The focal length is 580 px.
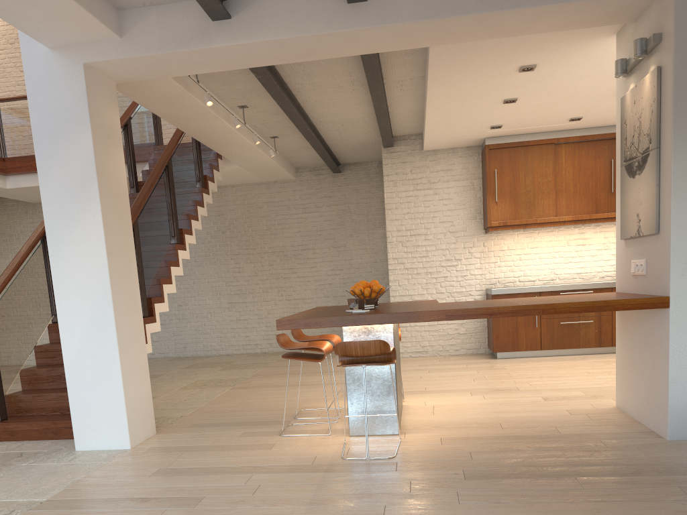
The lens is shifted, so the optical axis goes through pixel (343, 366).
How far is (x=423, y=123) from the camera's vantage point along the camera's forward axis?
23.3 ft

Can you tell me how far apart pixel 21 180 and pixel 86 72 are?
572cm

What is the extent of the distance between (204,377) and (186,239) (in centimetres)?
187

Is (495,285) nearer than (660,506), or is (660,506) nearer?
(660,506)

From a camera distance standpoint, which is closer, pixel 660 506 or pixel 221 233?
pixel 660 506

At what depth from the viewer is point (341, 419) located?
4902 mm

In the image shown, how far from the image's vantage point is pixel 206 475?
3.67 meters

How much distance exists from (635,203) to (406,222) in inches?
169

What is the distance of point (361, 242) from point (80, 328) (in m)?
6.12

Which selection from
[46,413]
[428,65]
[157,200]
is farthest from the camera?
[157,200]

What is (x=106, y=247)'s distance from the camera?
420 centimetres

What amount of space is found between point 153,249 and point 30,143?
429cm

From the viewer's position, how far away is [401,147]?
26.0 ft

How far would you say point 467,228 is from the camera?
7991 millimetres

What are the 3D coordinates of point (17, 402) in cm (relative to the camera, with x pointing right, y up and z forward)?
(-286, -31, 513)

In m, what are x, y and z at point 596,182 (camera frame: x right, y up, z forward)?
(3.18, 2.31, 7.34)

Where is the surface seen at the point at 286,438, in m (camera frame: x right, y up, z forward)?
(-0.43, -0.55, 4.40)

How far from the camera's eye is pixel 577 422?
432cm

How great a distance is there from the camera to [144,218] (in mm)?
5901

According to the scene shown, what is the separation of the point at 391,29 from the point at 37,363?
429cm

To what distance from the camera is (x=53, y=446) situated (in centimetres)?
463

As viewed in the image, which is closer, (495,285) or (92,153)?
(92,153)

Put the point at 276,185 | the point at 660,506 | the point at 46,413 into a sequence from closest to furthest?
the point at 660,506
the point at 46,413
the point at 276,185
